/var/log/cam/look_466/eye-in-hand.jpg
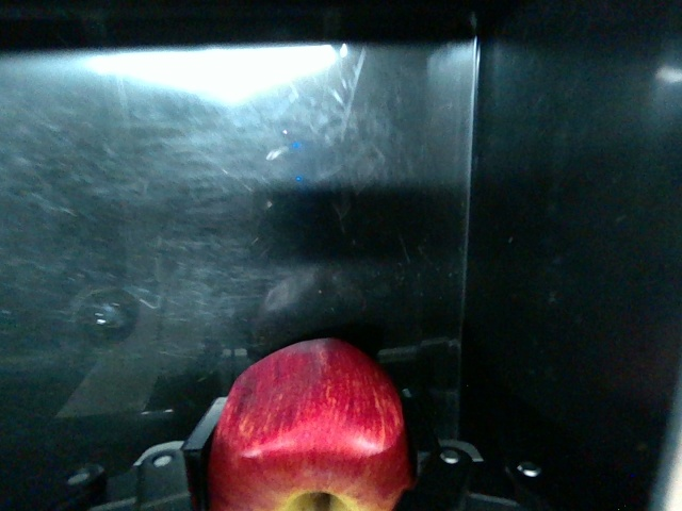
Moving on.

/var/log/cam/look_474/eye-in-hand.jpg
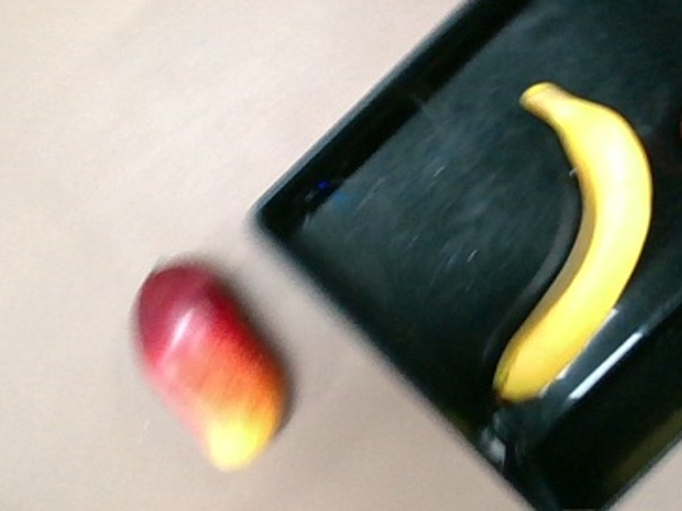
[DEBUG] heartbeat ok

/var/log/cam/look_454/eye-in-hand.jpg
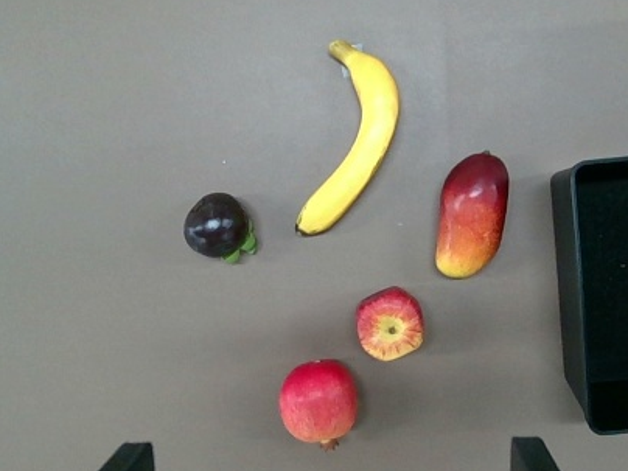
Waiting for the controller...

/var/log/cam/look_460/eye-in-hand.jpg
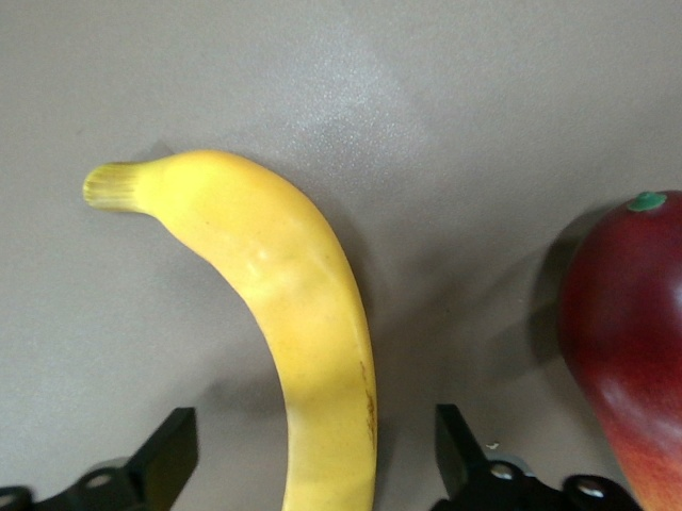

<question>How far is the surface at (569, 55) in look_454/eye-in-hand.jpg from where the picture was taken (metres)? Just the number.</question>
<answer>0.57</answer>
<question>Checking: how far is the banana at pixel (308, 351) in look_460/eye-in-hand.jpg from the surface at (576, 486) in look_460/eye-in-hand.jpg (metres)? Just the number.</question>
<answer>0.08</answer>
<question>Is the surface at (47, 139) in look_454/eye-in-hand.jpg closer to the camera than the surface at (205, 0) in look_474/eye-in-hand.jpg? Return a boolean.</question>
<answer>False</answer>
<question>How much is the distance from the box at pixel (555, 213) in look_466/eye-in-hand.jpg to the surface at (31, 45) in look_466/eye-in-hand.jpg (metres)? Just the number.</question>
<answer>0.17</answer>
